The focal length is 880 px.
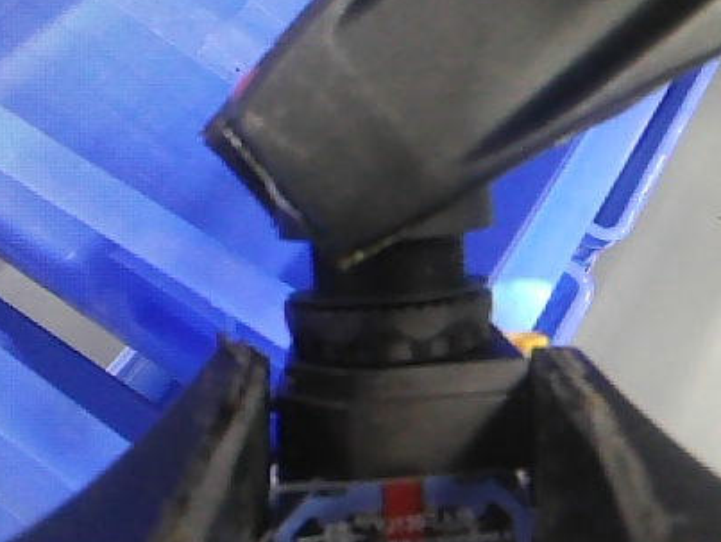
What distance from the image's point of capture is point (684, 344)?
1379 mm

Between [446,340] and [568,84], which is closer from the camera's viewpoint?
[568,84]

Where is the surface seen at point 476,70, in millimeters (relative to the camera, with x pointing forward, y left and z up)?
(89, -12, 21)

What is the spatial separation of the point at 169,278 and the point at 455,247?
0.409 ft

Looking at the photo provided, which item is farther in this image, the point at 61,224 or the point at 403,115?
the point at 61,224

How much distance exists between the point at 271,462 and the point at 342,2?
5.9 centimetres

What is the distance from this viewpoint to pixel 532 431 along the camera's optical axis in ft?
0.366

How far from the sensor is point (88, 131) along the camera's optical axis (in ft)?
1.384

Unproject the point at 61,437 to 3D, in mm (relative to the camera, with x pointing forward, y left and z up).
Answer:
(203, 67, -37)

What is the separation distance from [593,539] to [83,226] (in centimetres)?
18.1

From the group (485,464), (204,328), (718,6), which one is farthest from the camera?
(204,328)

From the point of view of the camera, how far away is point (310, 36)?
0.091 m

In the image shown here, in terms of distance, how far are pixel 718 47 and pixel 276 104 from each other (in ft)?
0.156

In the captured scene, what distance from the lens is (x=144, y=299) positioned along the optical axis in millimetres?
261

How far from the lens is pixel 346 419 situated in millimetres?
109

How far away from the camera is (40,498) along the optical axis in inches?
13.66

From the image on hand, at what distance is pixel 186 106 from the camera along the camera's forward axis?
1.438 ft

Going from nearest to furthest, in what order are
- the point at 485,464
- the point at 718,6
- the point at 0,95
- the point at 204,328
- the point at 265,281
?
1. the point at 718,6
2. the point at 485,464
3. the point at 265,281
4. the point at 204,328
5. the point at 0,95

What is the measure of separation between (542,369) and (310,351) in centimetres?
3.0

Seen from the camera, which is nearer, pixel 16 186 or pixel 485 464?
pixel 485 464

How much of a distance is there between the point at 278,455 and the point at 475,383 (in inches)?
1.07

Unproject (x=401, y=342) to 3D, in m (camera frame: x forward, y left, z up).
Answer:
(0.111, -0.005, -0.009)

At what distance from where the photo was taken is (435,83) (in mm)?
89
